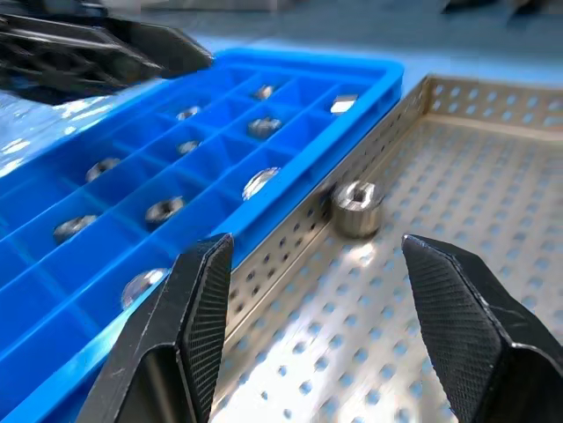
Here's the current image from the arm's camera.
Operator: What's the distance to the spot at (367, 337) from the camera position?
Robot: Close to 7.3 inches.
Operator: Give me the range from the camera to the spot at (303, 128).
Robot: 11.8 inches, roughly.
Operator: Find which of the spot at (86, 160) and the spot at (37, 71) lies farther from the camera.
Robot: I'd go with the spot at (86, 160).
